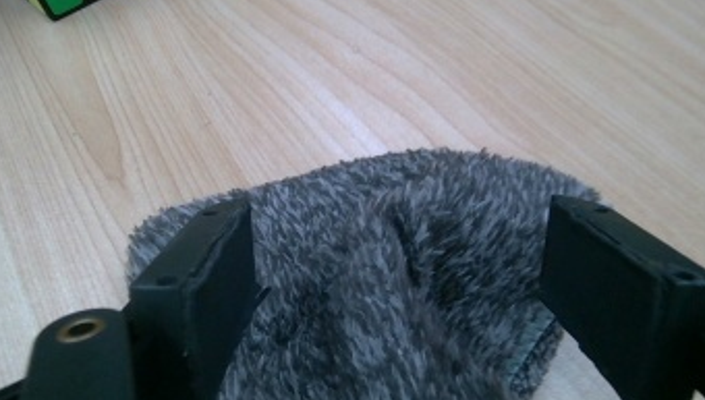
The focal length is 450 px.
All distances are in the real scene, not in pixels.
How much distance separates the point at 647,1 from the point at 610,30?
0.038 metres

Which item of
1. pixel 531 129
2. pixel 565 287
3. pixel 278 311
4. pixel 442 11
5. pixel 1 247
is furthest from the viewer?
pixel 442 11

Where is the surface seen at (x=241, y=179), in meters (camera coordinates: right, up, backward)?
(-0.041, 0.008, -0.167)

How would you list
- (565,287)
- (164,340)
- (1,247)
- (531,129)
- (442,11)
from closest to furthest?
(164,340)
(565,287)
(1,247)
(531,129)
(442,11)

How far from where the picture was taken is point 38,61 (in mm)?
193

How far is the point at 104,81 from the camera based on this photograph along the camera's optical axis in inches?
7.43

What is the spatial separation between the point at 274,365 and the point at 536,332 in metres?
0.067

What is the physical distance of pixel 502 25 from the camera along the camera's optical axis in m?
0.218

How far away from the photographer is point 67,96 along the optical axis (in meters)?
0.184

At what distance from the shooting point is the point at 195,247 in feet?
0.250

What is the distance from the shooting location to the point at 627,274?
7.0 cm

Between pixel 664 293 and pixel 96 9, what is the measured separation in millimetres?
245

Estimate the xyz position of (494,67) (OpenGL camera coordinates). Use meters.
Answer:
(0.065, 0.060, -0.203)

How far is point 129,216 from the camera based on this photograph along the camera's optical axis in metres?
0.158

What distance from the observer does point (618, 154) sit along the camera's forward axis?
0.180 meters

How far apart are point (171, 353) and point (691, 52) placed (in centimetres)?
25.9

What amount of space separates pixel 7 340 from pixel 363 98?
0.483 feet

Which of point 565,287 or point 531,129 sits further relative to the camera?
point 531,129

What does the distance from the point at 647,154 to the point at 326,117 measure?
132 mm

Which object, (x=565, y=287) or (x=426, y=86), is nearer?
(x=565, y=287)

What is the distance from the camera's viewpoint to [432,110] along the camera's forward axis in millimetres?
188

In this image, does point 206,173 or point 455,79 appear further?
point 455,79

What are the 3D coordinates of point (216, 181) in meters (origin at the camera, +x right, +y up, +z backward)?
(-0.050, 0.007, -0.166)
